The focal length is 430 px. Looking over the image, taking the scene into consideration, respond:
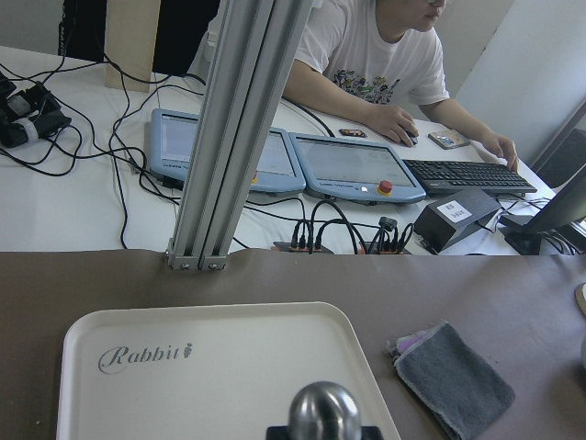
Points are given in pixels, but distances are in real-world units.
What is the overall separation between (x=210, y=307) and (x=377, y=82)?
1152 millimetres

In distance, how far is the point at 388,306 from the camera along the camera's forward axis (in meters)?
0.576

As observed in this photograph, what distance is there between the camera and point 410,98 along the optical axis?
1.539 m

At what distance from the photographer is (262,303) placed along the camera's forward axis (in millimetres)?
507

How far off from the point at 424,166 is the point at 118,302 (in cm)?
89.3

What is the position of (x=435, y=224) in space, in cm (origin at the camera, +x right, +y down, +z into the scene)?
(29.7, 1.0, 88.8)

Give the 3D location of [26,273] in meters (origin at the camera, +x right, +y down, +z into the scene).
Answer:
(-0.273, 0.055, 0.437)

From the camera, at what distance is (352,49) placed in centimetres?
129.8

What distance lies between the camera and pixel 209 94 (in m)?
0.365

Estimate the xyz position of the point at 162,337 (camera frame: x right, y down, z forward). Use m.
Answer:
(-0.133, 0.120, 0.434)

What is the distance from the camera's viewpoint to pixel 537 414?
1.713 ft

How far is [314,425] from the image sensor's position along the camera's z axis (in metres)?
0.156

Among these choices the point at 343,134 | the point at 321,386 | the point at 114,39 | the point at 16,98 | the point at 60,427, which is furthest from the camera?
the point at 343,134

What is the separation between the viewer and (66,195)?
0.677 m

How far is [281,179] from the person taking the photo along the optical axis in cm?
84.4

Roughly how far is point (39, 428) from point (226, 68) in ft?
1.075

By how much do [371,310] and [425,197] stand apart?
1.826 feet

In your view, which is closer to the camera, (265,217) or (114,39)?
(265,217)

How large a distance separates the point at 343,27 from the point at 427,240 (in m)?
0.698

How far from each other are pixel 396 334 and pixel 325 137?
616 mm

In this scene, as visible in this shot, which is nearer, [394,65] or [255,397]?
[255,397]

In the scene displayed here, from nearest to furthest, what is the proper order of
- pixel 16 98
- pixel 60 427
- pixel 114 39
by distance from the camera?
pixel 60 427 → pixel 16 98 → pixel 114 39
